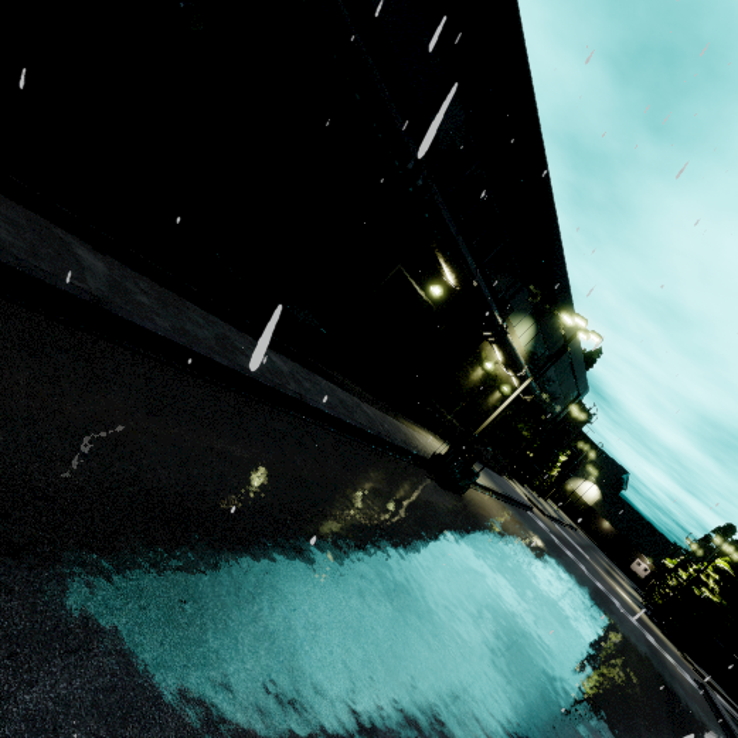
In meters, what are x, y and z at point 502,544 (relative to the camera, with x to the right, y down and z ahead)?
(5.00, 6.61, 16.73)

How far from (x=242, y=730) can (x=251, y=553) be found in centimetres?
190

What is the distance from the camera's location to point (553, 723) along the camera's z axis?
25.0 feet

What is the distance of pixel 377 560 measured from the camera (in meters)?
7.53

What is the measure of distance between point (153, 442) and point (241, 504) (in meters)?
1.31

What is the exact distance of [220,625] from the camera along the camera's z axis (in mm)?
4057

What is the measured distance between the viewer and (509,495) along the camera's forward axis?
31.2 metres

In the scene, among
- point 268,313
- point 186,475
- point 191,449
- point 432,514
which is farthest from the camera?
point 268,313

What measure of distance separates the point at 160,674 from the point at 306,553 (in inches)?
112

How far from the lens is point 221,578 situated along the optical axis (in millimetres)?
4526

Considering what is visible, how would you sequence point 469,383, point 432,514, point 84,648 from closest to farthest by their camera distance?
point 84,648 → point 432,514 → point 469,383

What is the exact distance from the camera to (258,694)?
12.4 feet

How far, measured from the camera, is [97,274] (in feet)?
24.6

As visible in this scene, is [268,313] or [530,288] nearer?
[268,313]

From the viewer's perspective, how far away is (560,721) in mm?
7884

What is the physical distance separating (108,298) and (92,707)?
5.74 m

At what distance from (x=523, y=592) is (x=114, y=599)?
41.9 ft

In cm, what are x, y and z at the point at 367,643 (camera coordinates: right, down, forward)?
(-1, 332, 546)

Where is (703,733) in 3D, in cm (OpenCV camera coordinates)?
(1316, 1437, 1731)

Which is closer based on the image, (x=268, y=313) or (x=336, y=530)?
(x=336, y=530)

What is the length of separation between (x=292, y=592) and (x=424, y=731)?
2.07m

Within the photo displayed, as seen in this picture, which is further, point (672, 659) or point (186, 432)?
point (672, 659)

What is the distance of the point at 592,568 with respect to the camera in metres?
39.7
